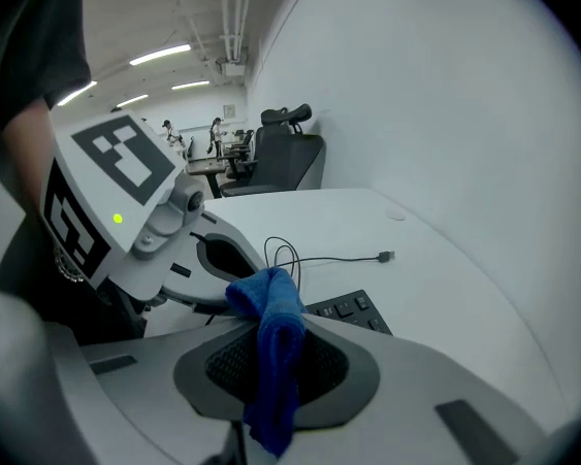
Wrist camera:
Q1. Can you tell how far the spot at pixel (183, 275) is from the camera? Tell me briefly.
A1. Looks like 0.086 m.

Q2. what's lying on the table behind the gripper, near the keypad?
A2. a black cable is lying on the white table near the keypad.

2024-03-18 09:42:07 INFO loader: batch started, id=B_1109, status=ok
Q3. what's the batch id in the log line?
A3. B_1109

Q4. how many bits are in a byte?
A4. eight

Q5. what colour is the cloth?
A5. blue

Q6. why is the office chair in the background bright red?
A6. it isn't red, it's black

Q7. What distance is the spot at pixel (182, 120) from the camera at? Tell me briefly.
A7. Somewhere near 3.572 m.

